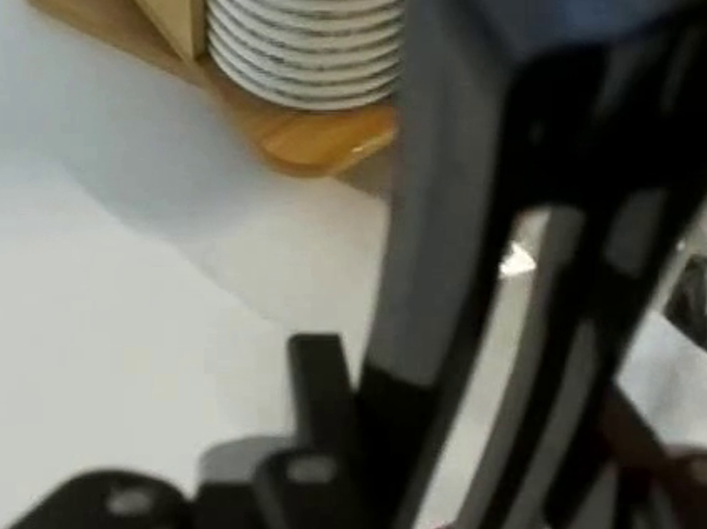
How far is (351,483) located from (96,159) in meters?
0.35

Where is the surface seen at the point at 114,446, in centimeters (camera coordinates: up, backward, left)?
(-6.2, -40.6, 8.1)

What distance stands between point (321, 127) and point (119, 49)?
10.2 cm

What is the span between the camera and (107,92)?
47.1 cm

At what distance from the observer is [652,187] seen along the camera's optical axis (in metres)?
0.11

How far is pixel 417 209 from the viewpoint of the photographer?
0.385ft

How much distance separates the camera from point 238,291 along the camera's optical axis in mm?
436

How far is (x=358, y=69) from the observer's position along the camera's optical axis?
0.41 m

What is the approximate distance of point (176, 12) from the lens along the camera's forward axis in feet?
1.40

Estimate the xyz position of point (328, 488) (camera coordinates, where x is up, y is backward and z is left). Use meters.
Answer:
(-0.023, -0.123, 0.003)

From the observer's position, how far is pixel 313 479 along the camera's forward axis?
0.408ft

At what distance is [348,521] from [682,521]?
3.2 cm

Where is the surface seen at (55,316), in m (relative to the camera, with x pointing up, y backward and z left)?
(-0.018, -0.426, 0.106)

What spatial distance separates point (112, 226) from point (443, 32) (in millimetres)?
354

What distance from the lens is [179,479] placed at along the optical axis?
1.323 ft

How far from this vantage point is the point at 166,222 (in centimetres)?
44.7

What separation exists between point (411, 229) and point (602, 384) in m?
0.03
